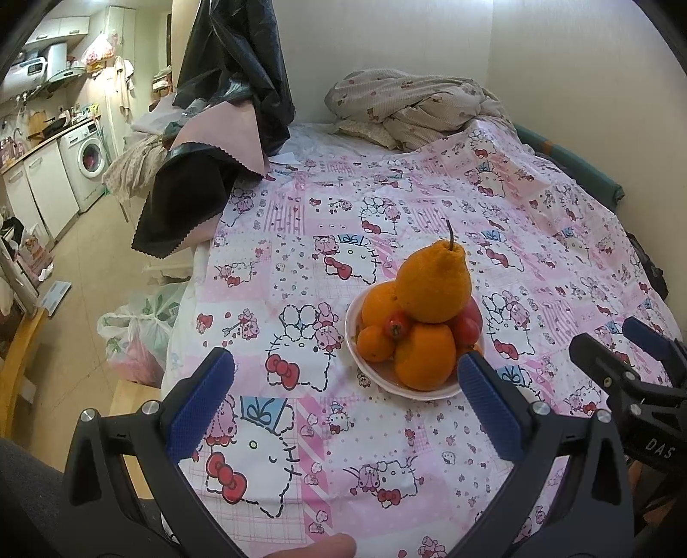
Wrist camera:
Prompt: Between the crumpled blanket located at (408, 107) and the white bowl located at (382, 377), which is further from where the shot was taken? Tell me briefly.
Response: I think the crumpled blanket.

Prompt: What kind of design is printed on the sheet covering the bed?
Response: Hello Kitty cartoons with red bows on pink and white

Prompt: If you stretched a string from the bedspread located at (537, 241) straight to pixel (557, 371), how long would it be? Tell me briefly.
Response: Looks like 39.5 centimeters.

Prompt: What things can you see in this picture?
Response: A bed with a printed cover, a bowl of fruit, a bunched-up blanket, plastic bags, a washing machine, kitchen cabinets and a black gripper with blue pads are in view.

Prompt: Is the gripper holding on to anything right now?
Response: No, its jaws are open and not holding anything.

Prompt: Work out how far the bedspread located at (537, 241) is from the camera's viewpoint. Tell me briefly.
Response: I'd say 55.9 centimeters.

